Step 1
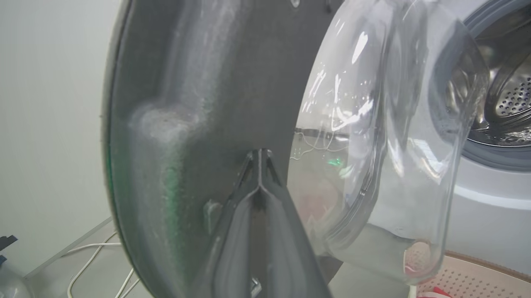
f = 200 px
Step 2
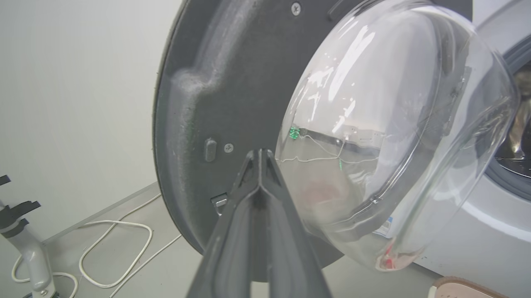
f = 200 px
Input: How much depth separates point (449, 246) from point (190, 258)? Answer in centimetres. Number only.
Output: 16.3
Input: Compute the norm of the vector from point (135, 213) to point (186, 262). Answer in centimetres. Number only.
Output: 33.4
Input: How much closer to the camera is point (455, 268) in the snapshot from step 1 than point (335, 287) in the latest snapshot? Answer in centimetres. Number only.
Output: 12.8
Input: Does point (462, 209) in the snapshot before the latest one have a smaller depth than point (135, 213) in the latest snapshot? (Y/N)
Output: Y
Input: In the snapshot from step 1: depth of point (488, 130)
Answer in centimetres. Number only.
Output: 39.7
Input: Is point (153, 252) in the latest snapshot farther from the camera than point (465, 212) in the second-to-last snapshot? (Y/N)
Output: Y
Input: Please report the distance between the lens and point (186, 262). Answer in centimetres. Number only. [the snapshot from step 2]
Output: 63.2
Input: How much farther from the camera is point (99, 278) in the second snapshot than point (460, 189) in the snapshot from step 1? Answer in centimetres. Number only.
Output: 13.5
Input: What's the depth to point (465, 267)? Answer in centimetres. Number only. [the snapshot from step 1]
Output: 40.4
